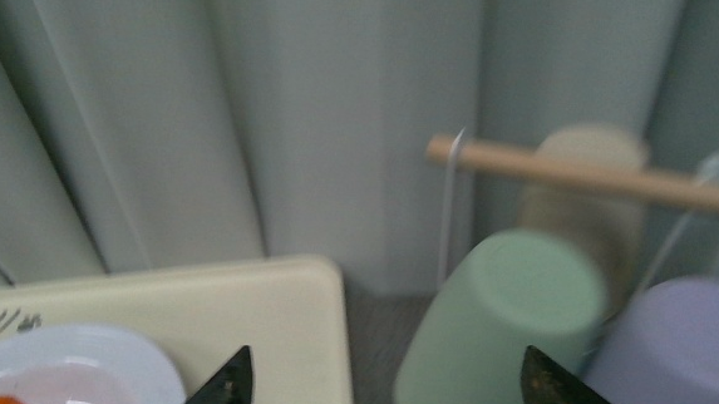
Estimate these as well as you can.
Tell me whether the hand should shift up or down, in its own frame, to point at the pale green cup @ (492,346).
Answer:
down
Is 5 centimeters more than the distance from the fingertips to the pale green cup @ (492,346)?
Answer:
no
